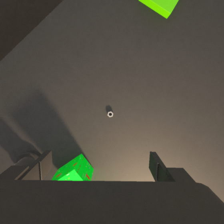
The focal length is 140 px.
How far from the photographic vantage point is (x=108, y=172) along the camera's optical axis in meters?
0.478

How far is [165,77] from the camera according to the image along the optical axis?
42.0 cm

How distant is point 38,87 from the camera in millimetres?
432

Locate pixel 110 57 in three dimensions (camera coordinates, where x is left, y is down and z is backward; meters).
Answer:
(0.005, -0.159, -0.413)

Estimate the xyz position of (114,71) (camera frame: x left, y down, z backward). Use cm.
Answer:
(-0.9, -11.9, -42.0)

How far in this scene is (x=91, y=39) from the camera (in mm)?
405

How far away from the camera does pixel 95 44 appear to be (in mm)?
407

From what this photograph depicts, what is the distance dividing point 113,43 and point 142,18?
102 mm

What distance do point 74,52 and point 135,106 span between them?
23.9cm

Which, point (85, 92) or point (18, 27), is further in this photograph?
point (18, 27)

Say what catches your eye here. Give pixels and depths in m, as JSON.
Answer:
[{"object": "box", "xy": [75, 170], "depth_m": 0.381}, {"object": "nut", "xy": [109, 115], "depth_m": 0.435}]

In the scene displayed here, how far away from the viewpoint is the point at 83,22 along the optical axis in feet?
1.304

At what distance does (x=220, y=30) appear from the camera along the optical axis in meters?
0.395

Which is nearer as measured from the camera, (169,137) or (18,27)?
(169,137)

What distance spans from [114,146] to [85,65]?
265mm

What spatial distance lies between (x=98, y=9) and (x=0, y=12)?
0.381 m

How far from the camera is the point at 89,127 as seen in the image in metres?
0.452

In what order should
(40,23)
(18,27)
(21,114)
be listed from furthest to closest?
1. (18,27)
2. (21,114)
3. (40,23)
